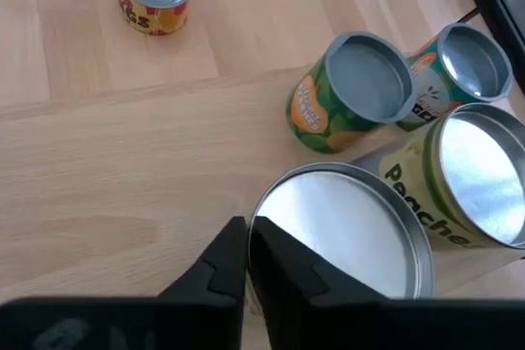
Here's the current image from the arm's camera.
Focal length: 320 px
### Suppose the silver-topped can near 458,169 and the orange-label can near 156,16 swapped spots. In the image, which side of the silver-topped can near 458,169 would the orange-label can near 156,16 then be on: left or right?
right

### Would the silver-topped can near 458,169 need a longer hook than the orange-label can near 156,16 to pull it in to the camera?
no

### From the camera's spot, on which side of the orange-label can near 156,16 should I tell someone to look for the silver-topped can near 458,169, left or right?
right

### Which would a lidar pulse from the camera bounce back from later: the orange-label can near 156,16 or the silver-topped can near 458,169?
the orange-label can

